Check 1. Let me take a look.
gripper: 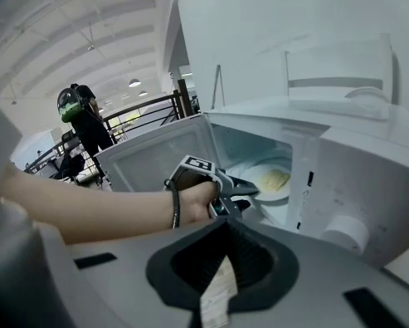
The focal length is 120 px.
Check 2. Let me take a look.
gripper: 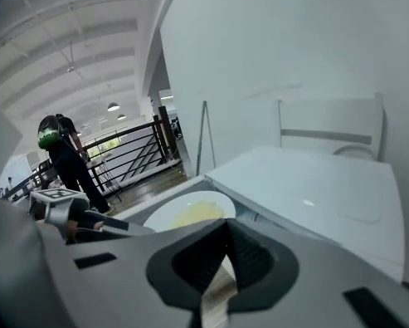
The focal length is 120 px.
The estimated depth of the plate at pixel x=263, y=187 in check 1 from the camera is 302 mm.
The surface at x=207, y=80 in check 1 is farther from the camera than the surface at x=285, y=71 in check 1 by 669 mm.
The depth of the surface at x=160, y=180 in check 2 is 2268 mm.
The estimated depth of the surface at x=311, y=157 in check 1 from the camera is 100 mm.
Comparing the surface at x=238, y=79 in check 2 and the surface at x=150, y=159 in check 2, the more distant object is the surface at x=150, y=159 in check 2.
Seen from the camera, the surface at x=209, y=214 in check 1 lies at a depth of 200 mm.
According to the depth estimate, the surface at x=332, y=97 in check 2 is 220 mm from the camera.
